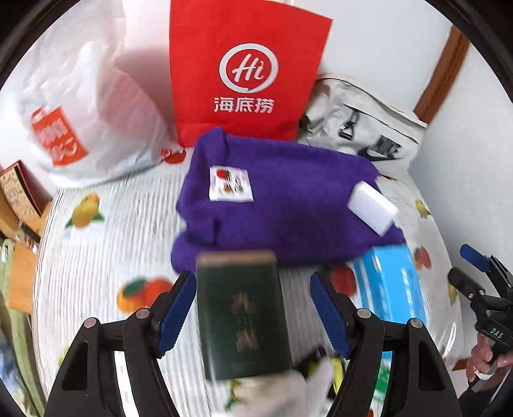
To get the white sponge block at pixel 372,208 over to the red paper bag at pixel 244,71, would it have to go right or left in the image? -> left
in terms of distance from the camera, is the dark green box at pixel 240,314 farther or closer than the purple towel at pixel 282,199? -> closer
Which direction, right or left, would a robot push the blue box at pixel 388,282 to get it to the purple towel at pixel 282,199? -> left
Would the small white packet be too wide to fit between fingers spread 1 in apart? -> yes
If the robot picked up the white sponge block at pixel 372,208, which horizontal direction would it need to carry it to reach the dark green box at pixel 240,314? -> left
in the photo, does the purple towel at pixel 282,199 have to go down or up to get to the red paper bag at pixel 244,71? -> up
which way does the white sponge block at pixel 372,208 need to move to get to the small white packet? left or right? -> left
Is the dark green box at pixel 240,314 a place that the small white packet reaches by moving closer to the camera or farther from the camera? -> closer
